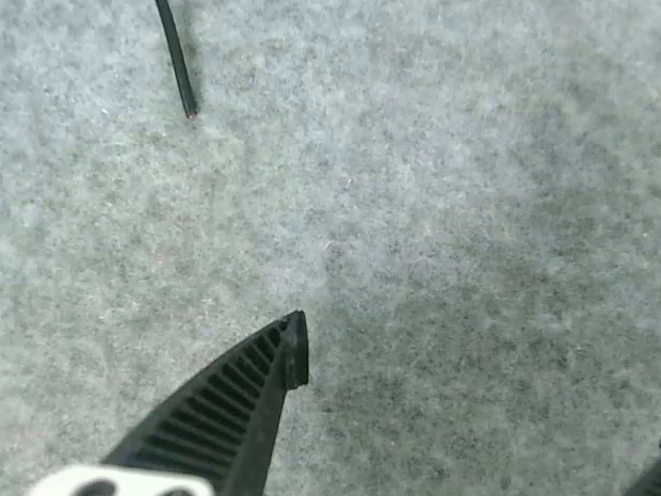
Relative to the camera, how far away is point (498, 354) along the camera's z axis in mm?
138

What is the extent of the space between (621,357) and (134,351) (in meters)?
0.139

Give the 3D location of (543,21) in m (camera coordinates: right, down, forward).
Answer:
(0.063, -0.068, 0.145)

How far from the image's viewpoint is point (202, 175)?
0.141 m

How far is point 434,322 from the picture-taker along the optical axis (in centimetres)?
13.8

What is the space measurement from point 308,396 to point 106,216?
81mm

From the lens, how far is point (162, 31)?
0.496 feet

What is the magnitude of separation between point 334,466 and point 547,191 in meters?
0.099

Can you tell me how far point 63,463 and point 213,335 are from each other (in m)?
0.054

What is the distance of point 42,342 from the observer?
13.9cm

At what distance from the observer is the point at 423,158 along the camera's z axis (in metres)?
0.141

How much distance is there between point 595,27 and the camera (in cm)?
14.5

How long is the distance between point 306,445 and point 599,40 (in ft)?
0.480

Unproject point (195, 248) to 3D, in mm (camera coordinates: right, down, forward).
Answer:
(-39, 0, 139)

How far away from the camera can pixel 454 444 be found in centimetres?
13.5

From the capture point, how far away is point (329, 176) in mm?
140

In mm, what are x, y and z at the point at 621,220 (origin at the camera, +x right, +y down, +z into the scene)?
(84, -8, 141)

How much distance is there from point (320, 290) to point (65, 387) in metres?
0.077
